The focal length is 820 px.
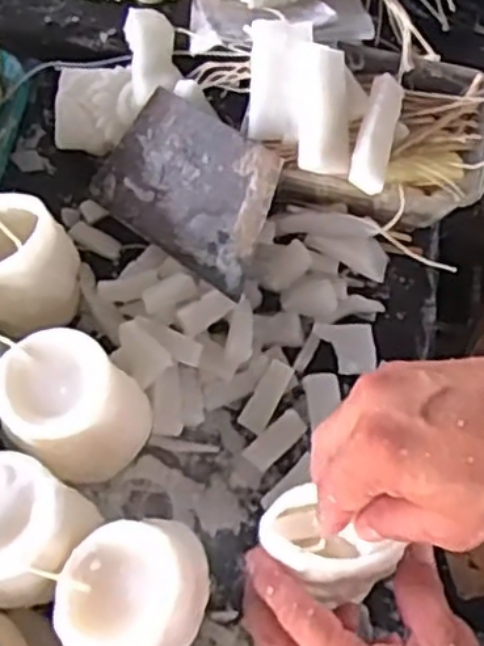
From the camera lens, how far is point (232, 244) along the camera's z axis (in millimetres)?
536

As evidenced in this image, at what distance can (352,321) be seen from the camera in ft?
1.885

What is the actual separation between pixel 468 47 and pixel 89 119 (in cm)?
28.8

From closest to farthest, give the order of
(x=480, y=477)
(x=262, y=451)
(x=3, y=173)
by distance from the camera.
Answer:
(x=480, y=477) < (x=262, y=451) < (x=3, y=173)

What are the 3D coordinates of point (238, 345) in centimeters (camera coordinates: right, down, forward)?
(-0.3, 1.4, 54.5)

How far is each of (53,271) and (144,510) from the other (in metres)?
0.161

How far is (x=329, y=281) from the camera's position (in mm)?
567

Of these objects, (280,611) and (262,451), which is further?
(262,451)

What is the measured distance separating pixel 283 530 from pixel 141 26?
0.367 metres

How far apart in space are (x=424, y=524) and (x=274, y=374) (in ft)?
0.654

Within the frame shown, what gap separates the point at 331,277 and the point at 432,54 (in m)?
0.175

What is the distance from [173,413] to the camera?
53.4 cm

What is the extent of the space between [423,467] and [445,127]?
31.0 centimetres

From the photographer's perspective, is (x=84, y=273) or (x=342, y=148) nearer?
(x=342, y=148)

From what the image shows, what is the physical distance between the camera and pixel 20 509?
428 mm

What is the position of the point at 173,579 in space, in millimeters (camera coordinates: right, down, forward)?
(-34, 127, 427)

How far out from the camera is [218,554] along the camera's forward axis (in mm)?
526

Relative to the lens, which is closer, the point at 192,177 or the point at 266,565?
the point at 266,565

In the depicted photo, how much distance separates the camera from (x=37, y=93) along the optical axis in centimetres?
63.1

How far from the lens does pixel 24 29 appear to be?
23.76 inches

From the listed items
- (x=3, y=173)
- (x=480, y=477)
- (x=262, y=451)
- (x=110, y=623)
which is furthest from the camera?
(x=3, y=173)

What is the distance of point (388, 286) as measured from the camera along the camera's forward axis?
0.584m

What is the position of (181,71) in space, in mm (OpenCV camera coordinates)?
(-44, -184, 583)
